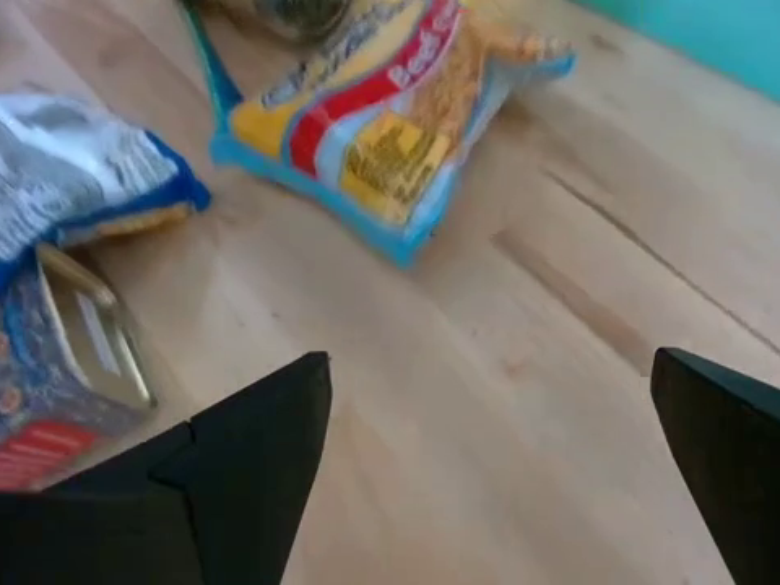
Is the noodle packet at pixel (x=385, y=121) less than 22 cm from where the fingers end?
[a] Yes [b] No
a
How far above or below the gripper's pointing line is the small tin at pixel (x=36, y=382) in the wrist camera image?
[a] 2.8 cm down [b] 2.8 cm up
a
How far should I advance the hand so its fingertips are level with the small tin at pixel (x=36, y=382)?
[a] 7.3 cm [b] 2.8 cm [c] 4.5 cm [d] 1.7 cm
c
In the photo, does the small tin at pixel (x=36, y=382) appear to the left of the hand?
[a] No [b] Yes
b
